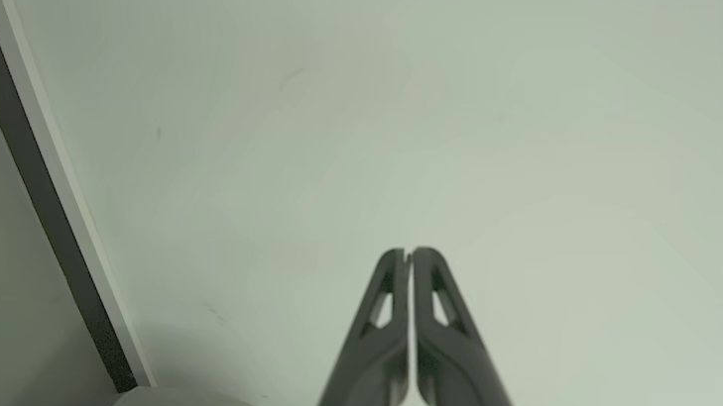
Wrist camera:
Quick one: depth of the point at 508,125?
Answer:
22.2 in.
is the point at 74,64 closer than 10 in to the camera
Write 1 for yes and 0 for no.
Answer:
0
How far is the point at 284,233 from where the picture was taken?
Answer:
26.0 in.
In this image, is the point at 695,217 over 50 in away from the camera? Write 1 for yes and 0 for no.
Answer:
0
